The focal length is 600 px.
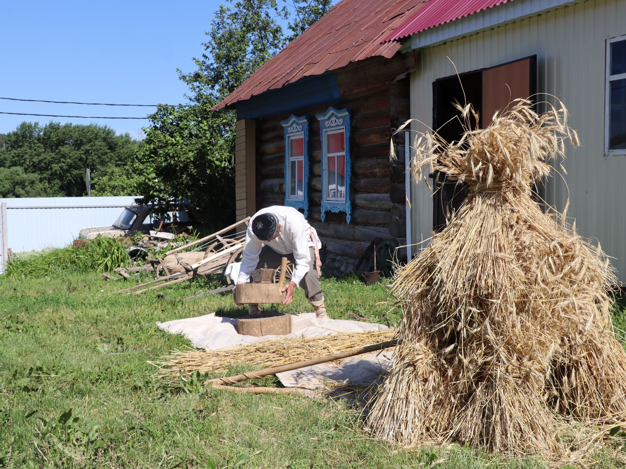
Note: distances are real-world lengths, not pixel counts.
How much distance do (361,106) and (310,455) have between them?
7.91 m

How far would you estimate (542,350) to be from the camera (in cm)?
323

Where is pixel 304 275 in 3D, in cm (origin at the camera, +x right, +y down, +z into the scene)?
(-9, 44, 640)

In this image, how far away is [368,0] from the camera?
12570 mm

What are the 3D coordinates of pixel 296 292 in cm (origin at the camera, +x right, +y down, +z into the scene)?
(-23, 81, 845)

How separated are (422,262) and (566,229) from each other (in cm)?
97

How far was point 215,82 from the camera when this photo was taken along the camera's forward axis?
21618 mm

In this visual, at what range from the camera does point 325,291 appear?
28.1ft

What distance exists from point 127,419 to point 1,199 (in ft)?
49.5

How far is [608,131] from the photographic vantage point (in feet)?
21.0

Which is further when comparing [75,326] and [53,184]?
[53,184]

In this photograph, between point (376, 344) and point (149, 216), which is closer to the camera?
point (376, 344)

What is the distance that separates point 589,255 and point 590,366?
63cm

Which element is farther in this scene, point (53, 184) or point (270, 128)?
point (53, 184)

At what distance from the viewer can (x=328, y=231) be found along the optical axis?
11.6 m

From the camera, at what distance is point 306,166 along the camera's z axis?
12.1 m

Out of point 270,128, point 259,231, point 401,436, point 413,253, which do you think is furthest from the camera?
point 270,128

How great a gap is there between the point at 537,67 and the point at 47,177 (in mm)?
60504

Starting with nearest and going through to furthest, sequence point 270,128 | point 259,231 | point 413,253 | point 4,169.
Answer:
1. point 259,231
2. point 413,253
3. point 270,128
4. point 4,169

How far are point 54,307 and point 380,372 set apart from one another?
541 centimetres

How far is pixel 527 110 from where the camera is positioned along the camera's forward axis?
3452 millimetres

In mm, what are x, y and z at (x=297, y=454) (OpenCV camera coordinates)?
(-87, 1221, 3322)

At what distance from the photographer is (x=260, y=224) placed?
6192mm
